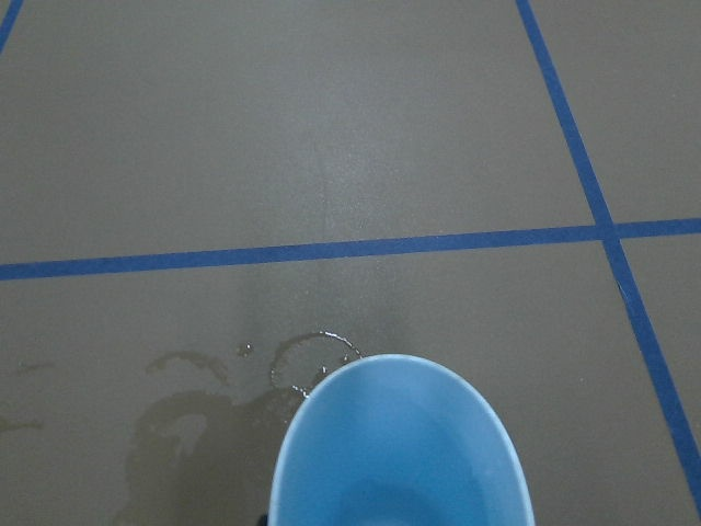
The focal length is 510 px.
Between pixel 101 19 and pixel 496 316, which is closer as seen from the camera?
pixel 496 316

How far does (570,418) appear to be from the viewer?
0.236 metres

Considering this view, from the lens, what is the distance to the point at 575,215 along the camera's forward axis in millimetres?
290

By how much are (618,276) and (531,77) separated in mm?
154

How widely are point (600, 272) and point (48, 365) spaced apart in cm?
29.0

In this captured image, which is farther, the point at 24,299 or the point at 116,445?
the point at 24,299

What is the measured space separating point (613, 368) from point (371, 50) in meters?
0.258

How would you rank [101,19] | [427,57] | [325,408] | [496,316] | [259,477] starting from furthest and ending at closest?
1. [101,19]
2. [427,57]
3. [496,316]
4. [259,477]
5. [325,408]

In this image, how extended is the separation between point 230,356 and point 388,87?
20.6 centimetres

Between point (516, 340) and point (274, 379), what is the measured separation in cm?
12.2

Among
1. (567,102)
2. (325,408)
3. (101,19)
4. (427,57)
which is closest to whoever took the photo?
(325,408)

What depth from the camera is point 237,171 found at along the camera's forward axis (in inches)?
12.13

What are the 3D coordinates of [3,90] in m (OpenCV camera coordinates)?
(-0.238, -0.117, 0.345)

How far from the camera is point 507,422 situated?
235 mm

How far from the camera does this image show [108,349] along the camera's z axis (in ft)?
0.835

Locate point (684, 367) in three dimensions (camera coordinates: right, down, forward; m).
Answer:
(0.163, 0.052, 0.247)

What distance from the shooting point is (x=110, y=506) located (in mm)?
220

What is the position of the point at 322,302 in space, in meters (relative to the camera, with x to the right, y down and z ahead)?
(-0.015, 0.022, 0.266)

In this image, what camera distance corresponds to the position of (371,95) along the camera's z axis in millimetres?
338

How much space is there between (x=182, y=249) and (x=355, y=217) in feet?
0.324

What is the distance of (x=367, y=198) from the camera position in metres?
0.297

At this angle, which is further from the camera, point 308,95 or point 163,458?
point 308,95

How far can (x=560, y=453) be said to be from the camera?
0.228 metres
